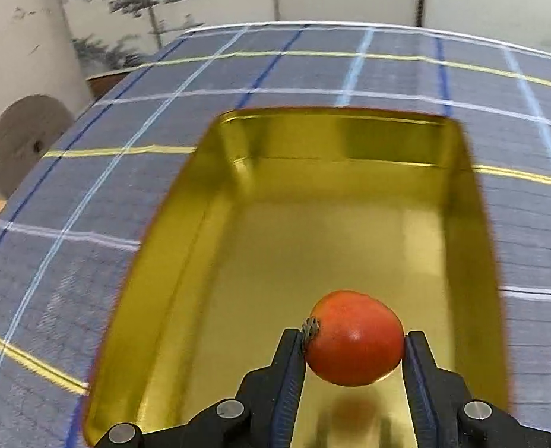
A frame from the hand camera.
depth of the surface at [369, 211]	24.0 cm
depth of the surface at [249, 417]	7.6 cm
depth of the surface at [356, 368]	10.2 cm
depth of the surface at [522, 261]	19.2 cm
